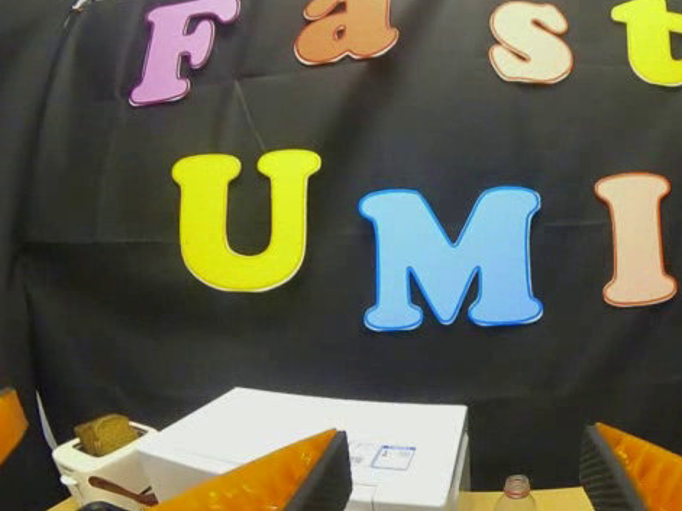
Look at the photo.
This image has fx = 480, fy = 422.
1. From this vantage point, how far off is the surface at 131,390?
~993 millimeters.
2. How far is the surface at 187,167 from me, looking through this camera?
~974 millimeters.
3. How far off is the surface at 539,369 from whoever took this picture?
~814 millimeters.
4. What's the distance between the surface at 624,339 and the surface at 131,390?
~1101 millimeters.
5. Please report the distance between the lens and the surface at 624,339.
~775 millimeters.
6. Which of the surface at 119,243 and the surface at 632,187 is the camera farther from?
The surface at 119,243.
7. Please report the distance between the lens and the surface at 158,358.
~982 millimeters.
